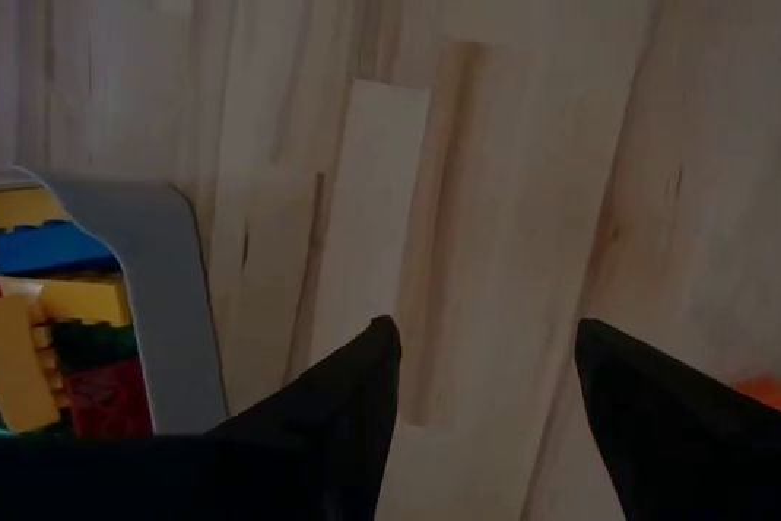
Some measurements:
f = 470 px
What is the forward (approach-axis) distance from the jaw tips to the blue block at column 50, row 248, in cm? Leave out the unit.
11.1

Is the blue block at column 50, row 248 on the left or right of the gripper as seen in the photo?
left

